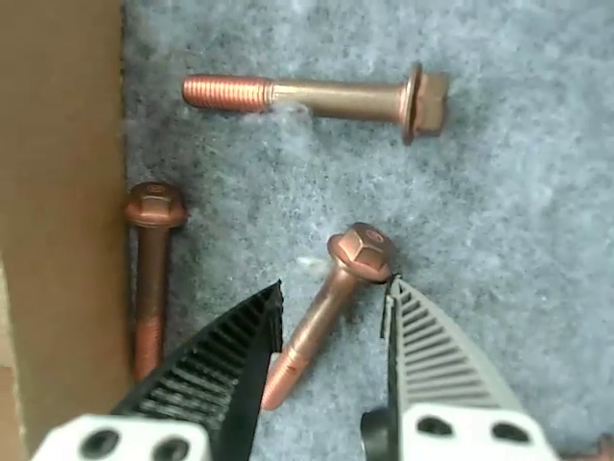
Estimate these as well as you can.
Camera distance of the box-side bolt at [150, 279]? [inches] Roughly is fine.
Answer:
Estimated at 6 inches.
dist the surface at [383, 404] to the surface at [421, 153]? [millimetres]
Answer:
That's roughly 84 millimetres.
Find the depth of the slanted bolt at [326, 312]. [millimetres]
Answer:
133 millimetres.
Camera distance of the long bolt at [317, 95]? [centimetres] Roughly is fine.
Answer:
The camera is 12 centimetres from the long bolt at [317, 95].
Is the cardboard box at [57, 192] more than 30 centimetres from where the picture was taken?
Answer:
No.
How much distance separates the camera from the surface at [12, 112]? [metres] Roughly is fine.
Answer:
About 0.10 metres.
